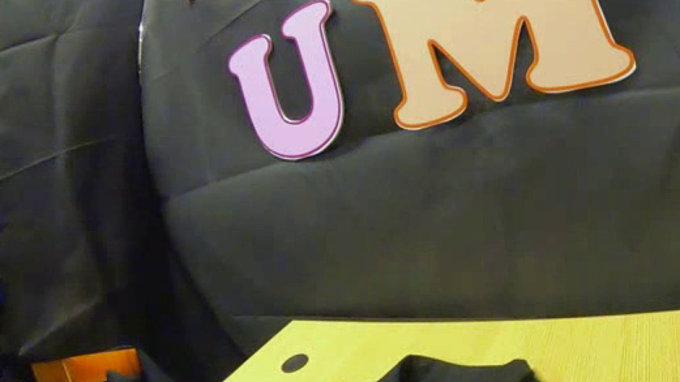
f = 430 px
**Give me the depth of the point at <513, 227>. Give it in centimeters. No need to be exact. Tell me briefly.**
The point at <513, 227> lies at roughly 59 centimeters from the camera.

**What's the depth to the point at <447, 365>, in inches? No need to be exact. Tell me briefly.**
The camera sees the point at <447, 365> at a depth of 20 inches.

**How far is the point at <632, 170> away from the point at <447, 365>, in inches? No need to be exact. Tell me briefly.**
Going straight from the point at <632, 170> to the point at <447, 365> covers 15 inches.

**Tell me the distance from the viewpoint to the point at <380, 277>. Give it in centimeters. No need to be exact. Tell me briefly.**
The depth of the point at <380, 277> is 77 centimeters.

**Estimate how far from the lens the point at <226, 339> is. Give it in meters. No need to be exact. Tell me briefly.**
The estimated depth of the point at <226, 339> from the camera is 1.19 meters.

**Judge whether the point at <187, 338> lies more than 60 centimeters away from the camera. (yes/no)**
yes

